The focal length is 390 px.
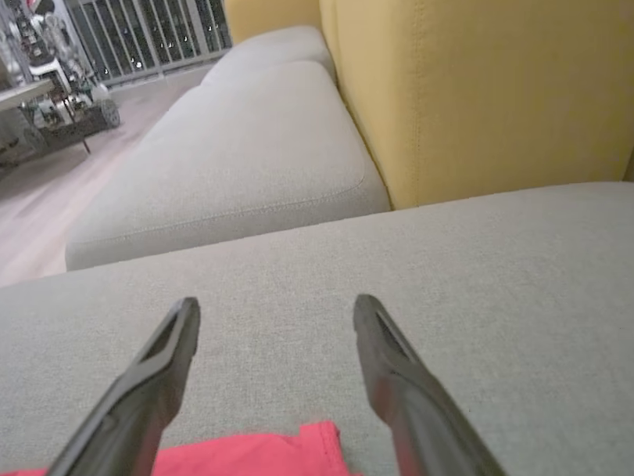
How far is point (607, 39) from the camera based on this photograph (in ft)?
1.517

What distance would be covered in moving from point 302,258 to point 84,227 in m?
0.462

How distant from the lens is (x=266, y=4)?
2564 millimetres

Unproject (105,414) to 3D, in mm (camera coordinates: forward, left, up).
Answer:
(65, 39, -33)

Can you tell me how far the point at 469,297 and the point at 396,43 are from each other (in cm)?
35.9

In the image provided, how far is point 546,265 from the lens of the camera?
331mm

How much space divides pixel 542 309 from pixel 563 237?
10.3 centimetres

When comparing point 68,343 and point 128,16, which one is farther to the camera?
point 128,16

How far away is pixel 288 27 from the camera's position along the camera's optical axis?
8.552 feet

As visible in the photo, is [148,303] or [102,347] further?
[148,303]

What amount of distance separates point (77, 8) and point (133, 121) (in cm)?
161.2

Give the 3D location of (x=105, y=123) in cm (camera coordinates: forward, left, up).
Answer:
(276.6, 156.2, 85.4)

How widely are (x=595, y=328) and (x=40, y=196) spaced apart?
2.311 metres

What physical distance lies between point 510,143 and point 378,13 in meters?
0.263

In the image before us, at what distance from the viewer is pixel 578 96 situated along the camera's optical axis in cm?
49.6

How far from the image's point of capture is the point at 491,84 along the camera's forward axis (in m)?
0.486

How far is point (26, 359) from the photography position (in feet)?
1.034

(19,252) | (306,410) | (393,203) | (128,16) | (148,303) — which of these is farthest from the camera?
(128,16)

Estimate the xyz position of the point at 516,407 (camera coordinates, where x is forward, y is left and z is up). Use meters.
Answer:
(0.230, -0.116, -0.099)

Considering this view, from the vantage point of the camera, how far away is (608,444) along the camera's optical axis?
0.207 m

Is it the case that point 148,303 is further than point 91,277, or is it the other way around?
point 91,277

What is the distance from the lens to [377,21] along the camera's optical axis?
0.608m

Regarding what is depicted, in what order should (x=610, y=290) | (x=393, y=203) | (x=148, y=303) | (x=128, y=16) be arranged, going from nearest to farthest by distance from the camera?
(x=610, y=290) → (x=148, y=303) → (x=393, y=203) → (x=128, y=16)
